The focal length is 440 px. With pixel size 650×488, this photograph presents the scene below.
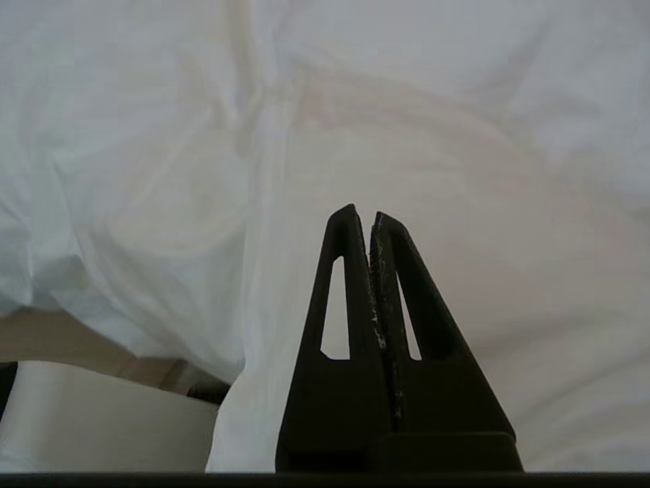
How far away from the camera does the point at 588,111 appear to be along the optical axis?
0.873 feet

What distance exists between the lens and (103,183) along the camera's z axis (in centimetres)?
40.1

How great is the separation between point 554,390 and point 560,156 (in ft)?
0.504

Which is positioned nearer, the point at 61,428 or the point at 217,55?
the point at 61,428

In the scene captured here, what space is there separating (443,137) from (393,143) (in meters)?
0.033

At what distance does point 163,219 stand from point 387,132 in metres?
0.203

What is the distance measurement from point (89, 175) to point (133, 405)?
216 millimetres

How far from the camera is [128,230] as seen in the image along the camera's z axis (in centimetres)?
37.3

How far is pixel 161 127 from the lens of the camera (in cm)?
39.9

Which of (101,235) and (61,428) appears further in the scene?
(101,235)

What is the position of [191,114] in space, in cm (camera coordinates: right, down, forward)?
(-12.1, -11.8, 39.9)

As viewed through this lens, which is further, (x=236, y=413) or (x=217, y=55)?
(x=217, y=55)

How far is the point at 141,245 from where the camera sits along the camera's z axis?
36.3 cm

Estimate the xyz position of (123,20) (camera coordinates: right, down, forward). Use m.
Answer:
(-0.217, -0.241, 0.470)

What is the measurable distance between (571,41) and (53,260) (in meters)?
0.501

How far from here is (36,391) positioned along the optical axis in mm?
275

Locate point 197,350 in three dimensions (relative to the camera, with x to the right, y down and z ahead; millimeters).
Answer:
(-108, 89, 369)

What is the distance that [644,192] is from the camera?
26.4 cm

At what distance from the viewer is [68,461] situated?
0.279 metres

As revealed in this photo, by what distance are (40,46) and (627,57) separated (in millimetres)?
582

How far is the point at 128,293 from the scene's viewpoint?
0.392 metres
